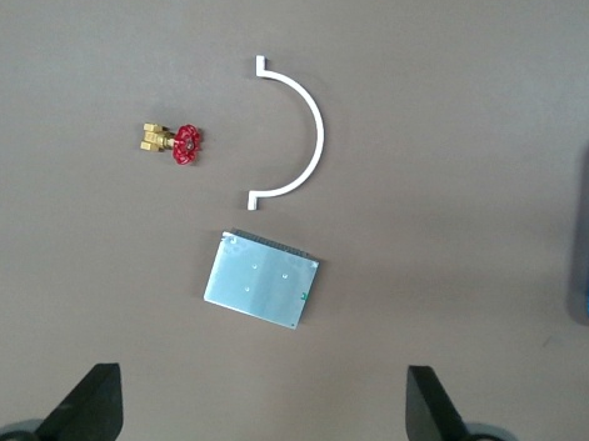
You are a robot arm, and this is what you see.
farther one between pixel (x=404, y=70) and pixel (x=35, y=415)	Pixel (x=35, y=415).
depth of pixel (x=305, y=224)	66.1 centimeters.
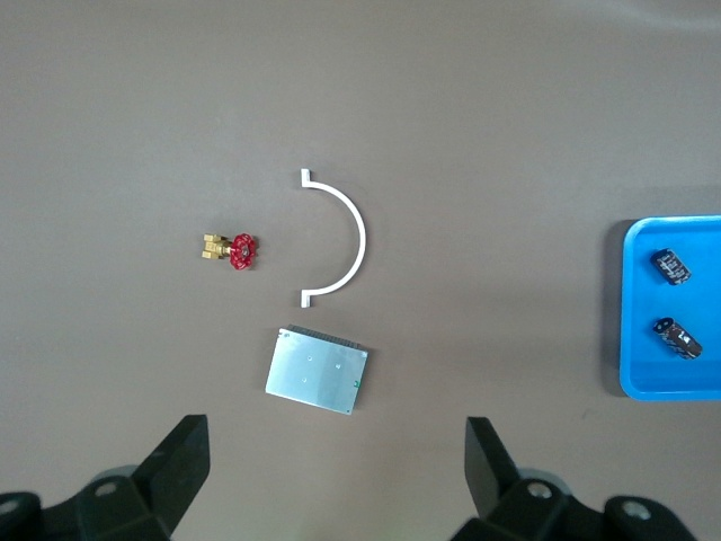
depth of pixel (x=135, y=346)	66.7 centimeters.
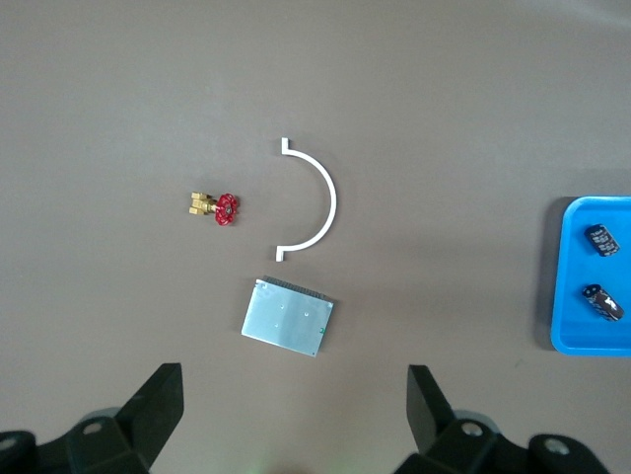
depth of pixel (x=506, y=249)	63.7 centimeters.
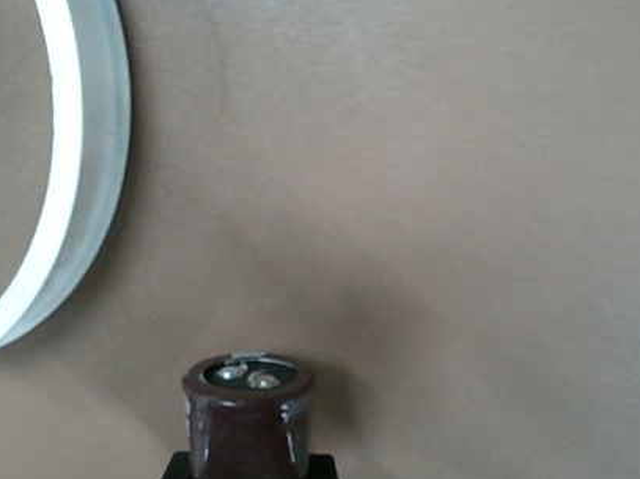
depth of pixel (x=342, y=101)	14.7 centimeters.
